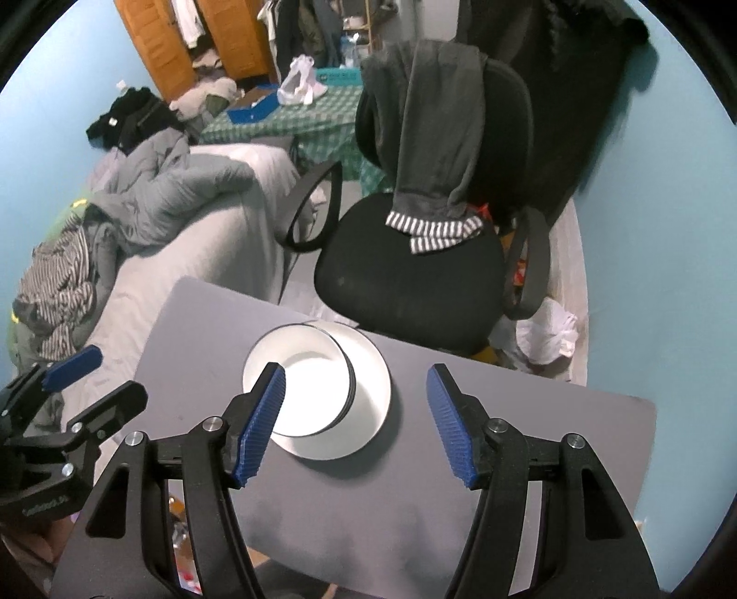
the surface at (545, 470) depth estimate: 6.3 cm
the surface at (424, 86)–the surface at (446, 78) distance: 5.6 cm
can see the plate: Yes
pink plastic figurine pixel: Pink plastic figurine not visible
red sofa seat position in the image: Not in this picture
